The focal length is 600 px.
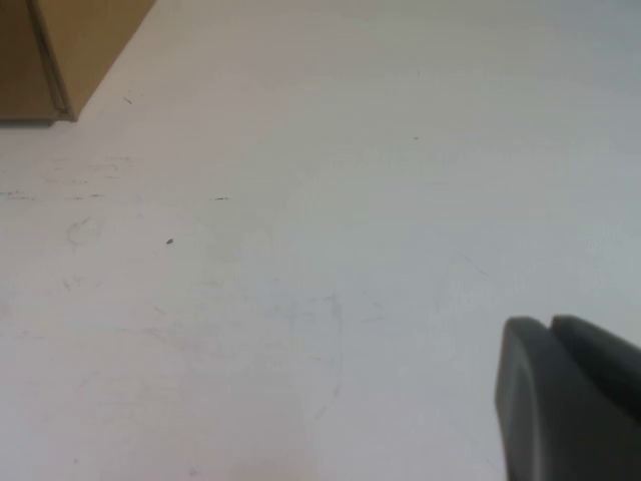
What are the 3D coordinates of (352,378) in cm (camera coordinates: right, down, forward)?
(1.9, 5.7, 27.5)

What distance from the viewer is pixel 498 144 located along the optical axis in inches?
16.83

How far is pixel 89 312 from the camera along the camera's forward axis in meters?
0.312

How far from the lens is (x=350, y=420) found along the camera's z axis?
10.18 inches

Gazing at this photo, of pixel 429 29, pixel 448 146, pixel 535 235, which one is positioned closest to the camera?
pixel 535 235

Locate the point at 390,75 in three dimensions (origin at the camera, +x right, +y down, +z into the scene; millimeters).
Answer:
(67, -152, 517)

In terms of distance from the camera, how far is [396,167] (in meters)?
0.409

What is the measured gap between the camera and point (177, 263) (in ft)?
1.115

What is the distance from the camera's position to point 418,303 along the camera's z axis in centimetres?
31.1

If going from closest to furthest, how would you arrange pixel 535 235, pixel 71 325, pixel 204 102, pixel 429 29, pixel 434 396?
pixel 434 396, pixel 71 325, pixel 535 235, pixel 204 102, pixel 429 29

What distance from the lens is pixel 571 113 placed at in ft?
1.505

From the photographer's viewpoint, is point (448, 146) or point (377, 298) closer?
point (377, 298)

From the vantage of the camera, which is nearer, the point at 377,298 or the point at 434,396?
the point at 434,396

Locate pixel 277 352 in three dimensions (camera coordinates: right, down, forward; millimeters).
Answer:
(-16, 47, 288)

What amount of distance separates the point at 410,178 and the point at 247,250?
123mm

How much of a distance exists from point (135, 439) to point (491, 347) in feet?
0.542

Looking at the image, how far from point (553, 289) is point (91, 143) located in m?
0.327

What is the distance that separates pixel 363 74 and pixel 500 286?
269 millimetres

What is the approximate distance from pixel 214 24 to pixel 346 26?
0.132 meters

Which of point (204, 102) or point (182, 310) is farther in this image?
point (204, 102)

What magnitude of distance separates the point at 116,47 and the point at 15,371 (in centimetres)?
36.2

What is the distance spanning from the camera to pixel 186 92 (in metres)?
0.501

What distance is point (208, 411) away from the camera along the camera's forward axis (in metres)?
0.264
